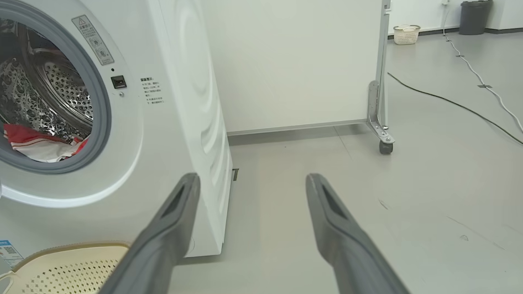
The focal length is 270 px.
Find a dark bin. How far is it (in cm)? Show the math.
Position in the image: (473, 16)
Endpoints: (460, 16), (489, 18)
Apparent size = sqrt((489 - 460)^2 + (18 - 16)^2) = 29 px
Actual size ≈ 21.3 cm
Distance from the camera = focal length * actual size / apparent size = 270 * 21.3 / 29 = 198.3 cm
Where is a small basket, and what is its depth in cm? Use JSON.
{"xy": [407, 34], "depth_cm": 223.1}
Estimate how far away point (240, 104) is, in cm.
100.8
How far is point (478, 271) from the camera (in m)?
0.503
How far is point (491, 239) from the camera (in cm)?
55.8
